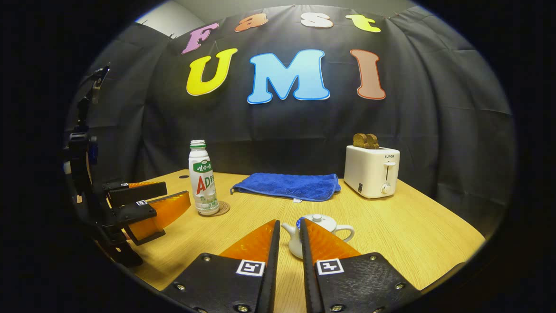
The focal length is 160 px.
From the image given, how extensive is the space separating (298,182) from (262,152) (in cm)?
26.3

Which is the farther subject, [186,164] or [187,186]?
[186,164]

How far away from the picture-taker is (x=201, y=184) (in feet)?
1.050

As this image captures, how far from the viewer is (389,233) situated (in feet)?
0.683

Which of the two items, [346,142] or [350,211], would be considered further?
[346,142]

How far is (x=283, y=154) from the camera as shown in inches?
26.85

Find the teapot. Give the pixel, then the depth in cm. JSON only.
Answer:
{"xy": [294, 244], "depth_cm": 19.5}

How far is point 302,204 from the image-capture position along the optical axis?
41.7 centimetres

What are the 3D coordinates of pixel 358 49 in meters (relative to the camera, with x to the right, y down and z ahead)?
(0.406, -0.637, 0.515)

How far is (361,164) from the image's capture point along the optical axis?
0.432 meters

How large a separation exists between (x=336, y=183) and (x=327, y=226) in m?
0.321

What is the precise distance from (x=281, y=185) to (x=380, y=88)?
68.9cm

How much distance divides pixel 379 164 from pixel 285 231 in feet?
1.076

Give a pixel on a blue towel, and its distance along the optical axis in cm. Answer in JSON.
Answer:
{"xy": [290, 186], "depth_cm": 49.3}

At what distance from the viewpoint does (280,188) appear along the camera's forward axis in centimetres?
48.7

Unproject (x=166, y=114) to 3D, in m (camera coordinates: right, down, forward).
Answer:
(-0.679, -0.282, 0.706)

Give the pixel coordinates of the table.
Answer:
(408, 238)

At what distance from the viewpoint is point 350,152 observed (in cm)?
53.5

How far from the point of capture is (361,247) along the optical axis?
0.635 ft

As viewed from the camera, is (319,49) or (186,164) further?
(186,164)

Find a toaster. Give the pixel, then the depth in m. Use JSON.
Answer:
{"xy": [371, 170], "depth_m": 0.382}
